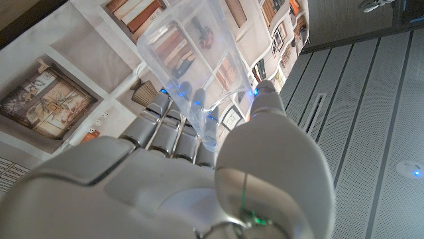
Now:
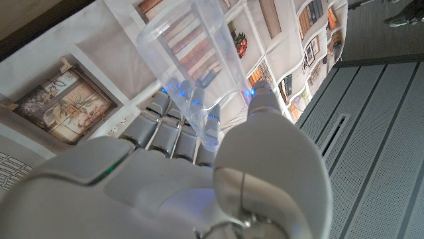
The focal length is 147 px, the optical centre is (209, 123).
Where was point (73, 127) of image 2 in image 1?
[57, 123]
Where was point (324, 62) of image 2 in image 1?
[293, 45]
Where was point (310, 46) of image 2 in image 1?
[277, 31]
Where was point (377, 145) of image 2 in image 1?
[351, 116]
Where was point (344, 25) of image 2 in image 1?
[306, 10]
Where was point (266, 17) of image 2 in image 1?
[231, 8]
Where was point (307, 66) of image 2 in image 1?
[277, 50]
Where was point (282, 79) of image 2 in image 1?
[255, 65]
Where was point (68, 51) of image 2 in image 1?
[43, 52]
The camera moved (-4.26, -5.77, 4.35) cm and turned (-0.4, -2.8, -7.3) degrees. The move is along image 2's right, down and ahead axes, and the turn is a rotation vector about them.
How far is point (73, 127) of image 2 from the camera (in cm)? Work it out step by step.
Same point in image 1: (57, 123)
Lens distortion: small
Corrected for the turn = (57, 123) rotated by (0.4, 2.8, 7.3) degrees = (72, 104)
Disparity in y = 104 − 127 = -23 px
Pixels from centre = 104 − 123 = -19 px
Depth = (focal length × move down − pixels from centre × move ahead) ÷ disparity = (147 × (-5.77) − (-19) × 4.35) ÷ (-23) = (-848.19 − (-82.65)) ÷ (-23) = -765.54 ÷ (-23) = 33.3 cm
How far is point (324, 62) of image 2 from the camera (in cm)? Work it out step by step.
Same point in image 1: (293, 45)
Lens distortion: small, but non-square pixels can throw off triangulation
Estimated depth ≈ 88.0 cm
